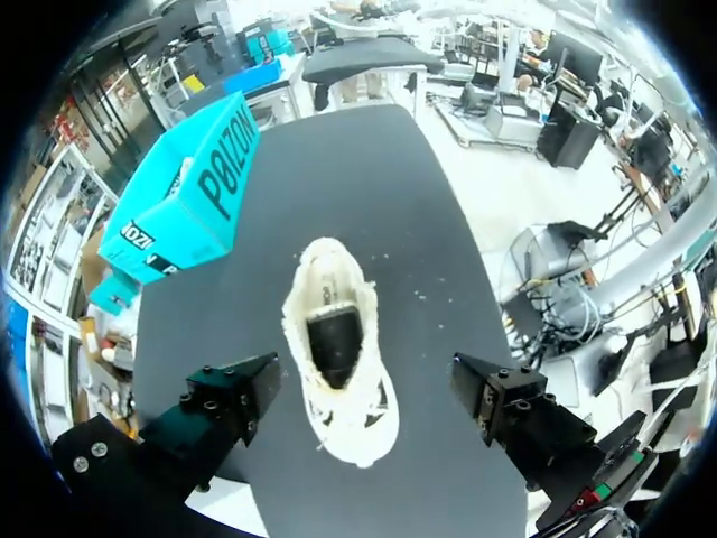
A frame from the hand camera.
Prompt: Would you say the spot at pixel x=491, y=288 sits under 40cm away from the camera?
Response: yes

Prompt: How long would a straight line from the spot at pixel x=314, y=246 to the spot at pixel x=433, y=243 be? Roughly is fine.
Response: 17cm

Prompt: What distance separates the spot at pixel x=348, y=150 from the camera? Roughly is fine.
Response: 44cm

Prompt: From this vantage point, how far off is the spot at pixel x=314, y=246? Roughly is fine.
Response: 29cm

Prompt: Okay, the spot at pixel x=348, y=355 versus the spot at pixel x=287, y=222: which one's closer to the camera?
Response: the spot at pixel x=348, y=355

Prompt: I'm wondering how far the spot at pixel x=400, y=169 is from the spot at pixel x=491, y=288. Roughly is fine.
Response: 26cm

